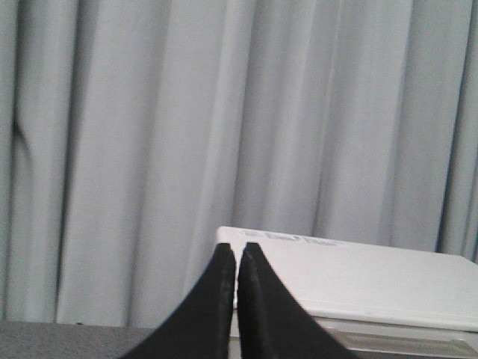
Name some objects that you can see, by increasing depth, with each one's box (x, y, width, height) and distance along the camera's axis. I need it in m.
- white rectangular box: [217, 227, 261, 131]; 0.354 m
- gray curtain: [0, 0, 478, 327]; 0.556 m

